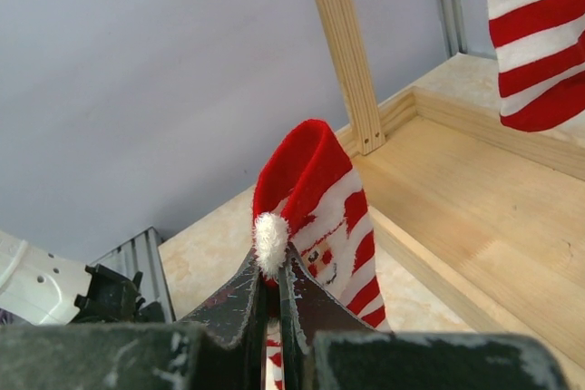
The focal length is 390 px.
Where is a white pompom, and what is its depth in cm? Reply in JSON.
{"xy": [271, 227], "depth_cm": 11.5}
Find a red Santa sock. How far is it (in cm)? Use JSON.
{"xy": [551, 20], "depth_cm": 20.5}
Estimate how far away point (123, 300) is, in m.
0.439
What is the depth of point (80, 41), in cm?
58.0
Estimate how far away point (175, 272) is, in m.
0.630
